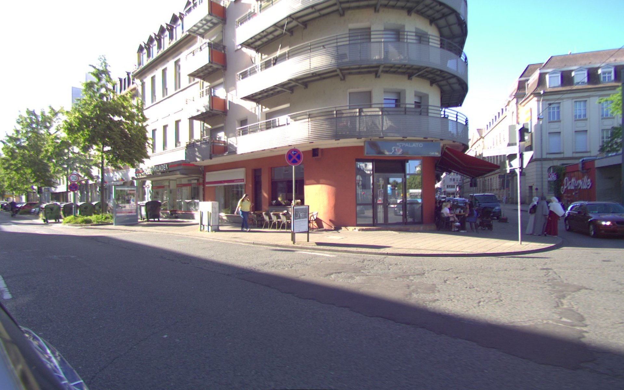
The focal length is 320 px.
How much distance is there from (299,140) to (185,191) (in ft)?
47.6

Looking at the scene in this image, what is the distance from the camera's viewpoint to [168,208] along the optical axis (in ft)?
88.3

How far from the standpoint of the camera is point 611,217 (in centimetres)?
1269

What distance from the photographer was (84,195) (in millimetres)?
45502

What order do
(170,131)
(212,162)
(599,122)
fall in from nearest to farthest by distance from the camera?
1. (212,162)
2. (170,131)
3. (599,122)

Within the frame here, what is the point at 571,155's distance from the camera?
1952 inches

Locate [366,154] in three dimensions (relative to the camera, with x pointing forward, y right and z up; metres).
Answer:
(13.19, 2.40, 1.54)

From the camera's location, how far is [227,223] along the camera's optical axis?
20.4 meters

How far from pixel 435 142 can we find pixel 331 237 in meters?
6.01

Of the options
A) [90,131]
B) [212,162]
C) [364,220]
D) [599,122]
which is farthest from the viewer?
[599,122]

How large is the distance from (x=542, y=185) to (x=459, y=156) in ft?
151

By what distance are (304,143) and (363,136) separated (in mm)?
2546

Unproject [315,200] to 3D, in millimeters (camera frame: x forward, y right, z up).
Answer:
(15305, 411, -315)

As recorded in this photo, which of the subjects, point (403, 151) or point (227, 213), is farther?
point (227, 213)

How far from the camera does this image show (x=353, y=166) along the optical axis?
1447cm

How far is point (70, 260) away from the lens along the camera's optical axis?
8877mm

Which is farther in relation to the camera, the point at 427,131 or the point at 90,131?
the point at 90,131

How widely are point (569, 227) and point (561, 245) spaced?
18.7 ft

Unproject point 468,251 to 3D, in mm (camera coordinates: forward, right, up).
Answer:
(9635, 4806, -1661)

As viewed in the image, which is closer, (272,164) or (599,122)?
(272,164)

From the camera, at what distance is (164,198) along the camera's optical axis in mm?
29544

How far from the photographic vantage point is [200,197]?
74.9 feet

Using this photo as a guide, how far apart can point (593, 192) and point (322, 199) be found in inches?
1301
